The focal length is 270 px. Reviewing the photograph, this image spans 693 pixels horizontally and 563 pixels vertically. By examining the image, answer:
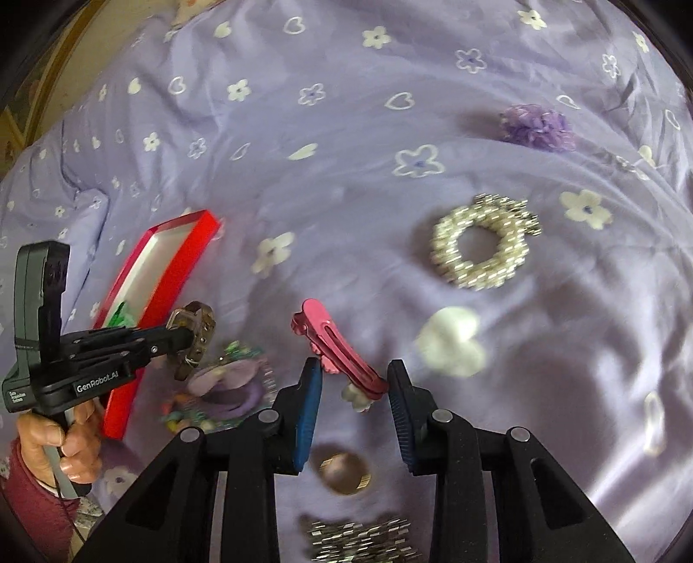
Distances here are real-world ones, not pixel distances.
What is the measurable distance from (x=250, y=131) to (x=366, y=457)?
456 millimetres

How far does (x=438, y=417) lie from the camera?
7.3cm

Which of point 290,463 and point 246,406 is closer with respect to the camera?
point 290,463

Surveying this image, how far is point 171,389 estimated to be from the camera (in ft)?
0.569

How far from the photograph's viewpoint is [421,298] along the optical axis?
0.143 metres

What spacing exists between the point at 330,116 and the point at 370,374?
1.101 ft

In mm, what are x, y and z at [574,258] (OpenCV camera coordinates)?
(129, -22, 114)

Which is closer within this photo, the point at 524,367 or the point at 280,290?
the point at 524,367

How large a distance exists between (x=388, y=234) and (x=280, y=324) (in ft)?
0.303

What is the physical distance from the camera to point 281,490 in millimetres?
108

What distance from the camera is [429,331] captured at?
0.439ft

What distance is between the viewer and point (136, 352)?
5.40 inches

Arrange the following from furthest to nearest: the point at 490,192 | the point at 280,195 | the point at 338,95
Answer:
the point at 338,95
the point at 280,195
the point at 490,192

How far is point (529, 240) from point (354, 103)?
299mm

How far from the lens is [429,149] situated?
0.207m

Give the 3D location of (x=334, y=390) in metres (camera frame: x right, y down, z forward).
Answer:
(-0.009, 0.049, 0.135)

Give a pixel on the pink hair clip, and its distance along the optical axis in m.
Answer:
(337, 347), 0.121 m

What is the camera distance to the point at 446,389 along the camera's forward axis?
11.4 centimetres
